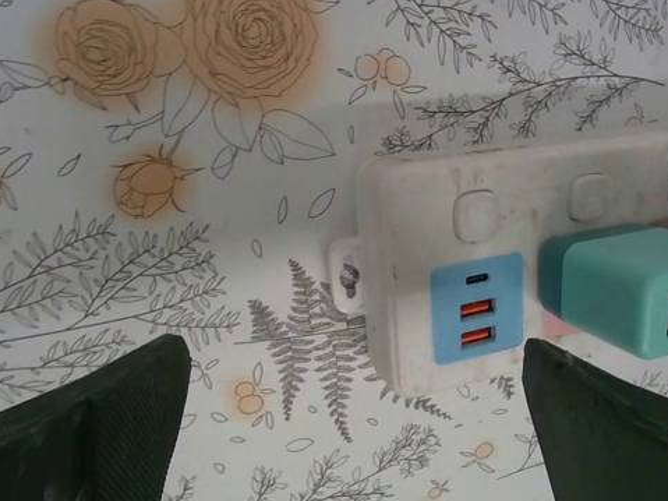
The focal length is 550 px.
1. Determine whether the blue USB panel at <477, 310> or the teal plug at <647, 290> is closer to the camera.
teal plug
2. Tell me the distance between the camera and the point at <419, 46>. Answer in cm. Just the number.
18.3
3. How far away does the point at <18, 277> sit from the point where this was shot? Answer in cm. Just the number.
16.6
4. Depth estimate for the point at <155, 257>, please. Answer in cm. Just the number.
17.6
